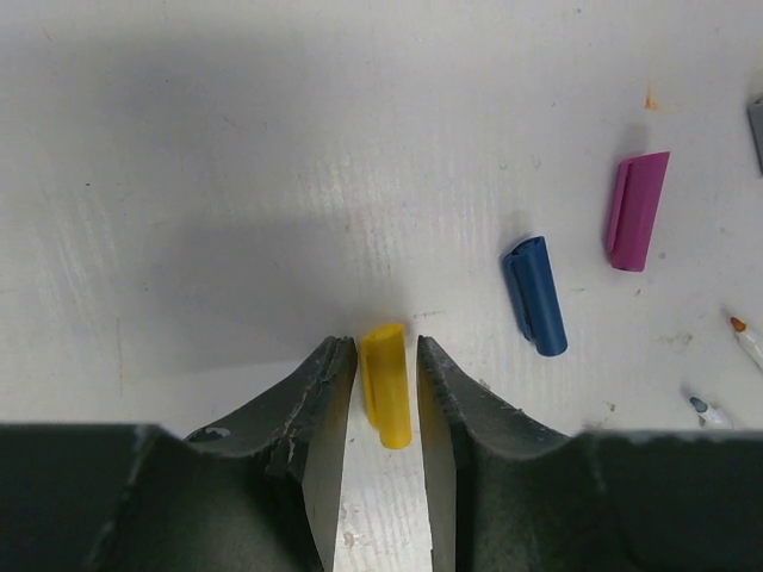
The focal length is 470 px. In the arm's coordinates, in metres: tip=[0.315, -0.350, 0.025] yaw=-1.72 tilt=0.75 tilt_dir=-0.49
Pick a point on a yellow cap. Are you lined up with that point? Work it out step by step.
Yellow cap: at (383, 348)
Where the gripper would land if it went straight down: (382, 347)
Gap right in the image ~ 0.000 m
Gap up in the image ~ 0.000 m
Image right, in the arm's axes = (cos(yaw), sin(yaw)) = (cos(-1.72), sin(-1.72)) = (-0.149, -0.989)
Image up, in the arm's axes = (-sin(yaw), cos(yaw)) = (0.989, -0.149)
Move = gap right * image right + gap up * image up = 0.000 * (-0.149, -0.989) + 0.000 * (0.989, -0.149) = (0.000, 0.000) m
Target = tip + move = (0.315, -0.350) + (0.000, 0.000) = (0.315, -0.350) m
Distance to move = sqrt(0.000**2 + 0.000**2) = 0.000 m
Lined up (within 0.02 m)? 0.000 < 0.02, so yes
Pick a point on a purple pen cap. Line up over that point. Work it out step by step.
Purple pen cap: at (639, 173)
Where the gripper would land if it went straight down: (382, 347)
Gap right in the image ~ 0.090 m
Gap up in the image ~ 0.056 m
Image right, in the arm's axes = (cos(yaw), sin(yaw)) = (cos(-1.72), sin(-1.72)) = (-0.149, -0.989)
Image up, in the arm's axes = (-sin(yaw), cos(yaw)) = (0.989, -0.149)
Move = gap right * image right + gap up * image up = 0.090 * (-0.149, -0.989) + 0.056 * (0.989, -0.149) = (0.042, -0.097) m
Target = tip + move = (0.315, -0.350) + (0.042, -0.097) = (0.357, -0.447) m
Distance to move = sqrt(0.042**2 + (-0.097)**2) = 0.106 m
Lined up already (within 0.02 m)? 0.106 >= 0.02, so no
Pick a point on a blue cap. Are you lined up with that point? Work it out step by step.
Blue cap: at (528, 274)
Where the gripper would land if it went straight down: (382, 347)
Gap right in the image ~ 0.049 m
Gap up in the image ~ 0.023 m
Image right, in the arm's axes = (cos(yaw), sin(yaw)) = (cos(-1.72), sin(-1.72)) = (-0.149, -0.989)
Image up, in the arm's axes = (-sin(yaw), cos(yaw)) = (0.989, -0.149)
Move = gap right * image right + gap up * image up = 0.049 * (-0.149, -0.989) + 0.023 * (0.989, -0.149) = (0.015, -0.052) m
Target = tip + move = (0.315, -0.350) + (0.015, -0.052) = (0.330, -0.402) m
Distance to move = sqrt(0.015**2 + (-0.052)**2) = 0.054 m
Lined up (within 0.02 m)? 0.054 >= 0.02, so no
